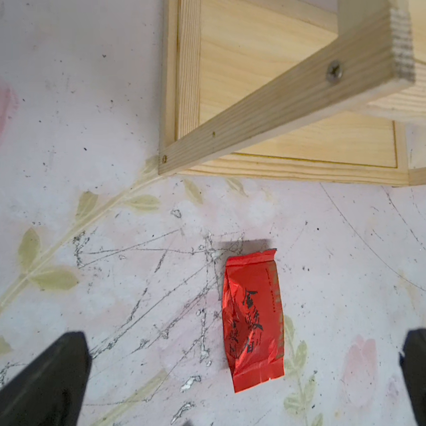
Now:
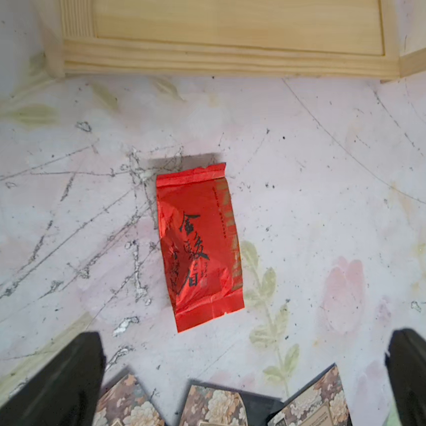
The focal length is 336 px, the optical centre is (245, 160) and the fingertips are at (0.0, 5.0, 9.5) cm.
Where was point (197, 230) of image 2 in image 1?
[255, 304]
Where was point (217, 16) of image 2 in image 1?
[279, 135]
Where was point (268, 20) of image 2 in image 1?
[314, 139]
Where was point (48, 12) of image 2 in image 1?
[167, 130]
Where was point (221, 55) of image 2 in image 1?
[281, 165]
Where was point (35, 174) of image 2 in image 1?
[139, 249]
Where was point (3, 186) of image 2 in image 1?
[116, 257]
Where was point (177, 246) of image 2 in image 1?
[238, 317]
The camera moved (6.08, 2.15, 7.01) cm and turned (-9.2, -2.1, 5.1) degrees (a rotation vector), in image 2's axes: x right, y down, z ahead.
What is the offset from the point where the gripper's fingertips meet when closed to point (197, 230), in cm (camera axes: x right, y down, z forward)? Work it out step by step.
In image 1: (255, 304)
Lens distortion: small
With the camera's turn undone = (255, 304) rotated by (9.2, 2.1, -5.1) degrees = (276, 242)
Parallax in x = 276 - 197 = 79 px
Pixels from centre = 276 - 245 = 31 px
Depth = (focal length * move right - pixels from centre * move ahead) / parallax = (336 * 6.08 - 31 * 7.01) / 79 = (2042.88 - 217.31) / 79 = 1825.57 / 79 = 23.1 cm
Right of the camera: about -3.3 cm
Down from the camera: about 4.5 cm
From the fingertips = (right, down, depth) - fingertips = (-3.3, 4.5, 23.1) - (0.0, 5.0, 9.5) = (-3.3, -0.5, 13.6) cm
Between the fingers? no
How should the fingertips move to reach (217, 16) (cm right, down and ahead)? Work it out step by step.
In image 1: (279, 135)
Lens distortion: small
With the camera's turn undone = (279, 135) rotated by (9.2, 2.1, -5.1) degrees = (288, 76)
Parallax in x = 288 - 217 = 71 px
Pixels from centre = 288 - 245 = 43 px
Depth = (focal length * move right - pixels from centre * move ahead) / parallax = (336 * 6.08 - 43 * 7.01) / 71 = (2042.88 - 301.43) / 71 = 1741.45 / 71 = 24.5 cm
Right of the camera: about -2.0 cm
Down from the camera: about -9.8 cm
From the fingertips = (right, down, depth) - fingertips = (-2.0, -9.8, 24.5) - (0.0, 5.0, 9.5) = (-2.0, -14.8, 15.0) cm
Between the fingers? no
